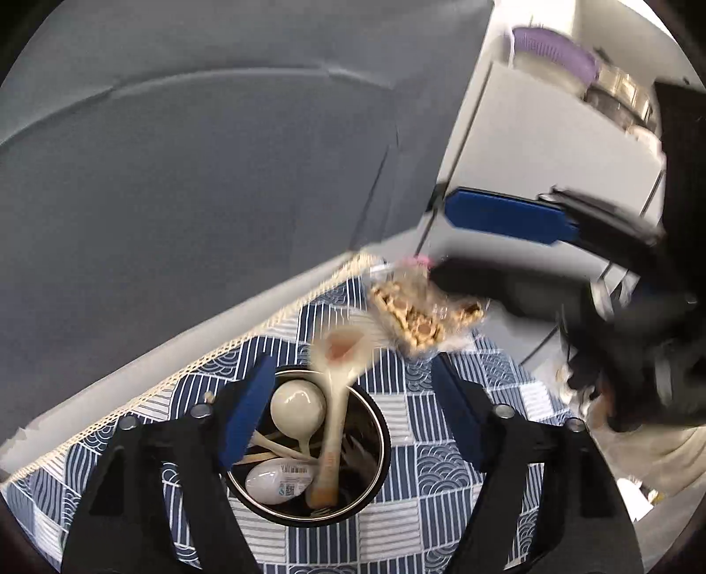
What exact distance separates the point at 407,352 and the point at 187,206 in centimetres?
32.8

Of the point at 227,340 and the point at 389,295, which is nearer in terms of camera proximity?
the point at 227,340

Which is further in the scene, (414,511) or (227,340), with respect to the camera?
(227,340)

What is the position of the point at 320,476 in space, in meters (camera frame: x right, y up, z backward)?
(-0.021, -0.122, -0.144)

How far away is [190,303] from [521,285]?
0.341m

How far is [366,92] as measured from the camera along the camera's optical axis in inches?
10.82

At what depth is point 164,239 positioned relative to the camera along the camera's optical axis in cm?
21.7

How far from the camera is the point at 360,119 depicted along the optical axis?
30.2cm

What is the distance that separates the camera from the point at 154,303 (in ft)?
0.820

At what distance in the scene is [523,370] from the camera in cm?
41.6

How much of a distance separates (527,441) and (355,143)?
1.191ft

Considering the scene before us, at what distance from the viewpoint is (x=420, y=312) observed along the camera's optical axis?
1.329 feet

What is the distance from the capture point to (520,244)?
574 mm

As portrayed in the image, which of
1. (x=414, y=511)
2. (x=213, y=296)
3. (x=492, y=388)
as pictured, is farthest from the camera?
(x=492, y=388)

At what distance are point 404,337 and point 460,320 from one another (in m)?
0.119

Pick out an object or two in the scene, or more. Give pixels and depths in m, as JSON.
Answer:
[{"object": "black round utensil holder", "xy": [375, 446], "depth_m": 0.148}, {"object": "grey backdrop sheet", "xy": [199, 155], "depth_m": 0.193}]

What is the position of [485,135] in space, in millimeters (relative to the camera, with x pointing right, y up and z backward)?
(318, 362, -516)

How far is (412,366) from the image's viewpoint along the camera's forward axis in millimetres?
377
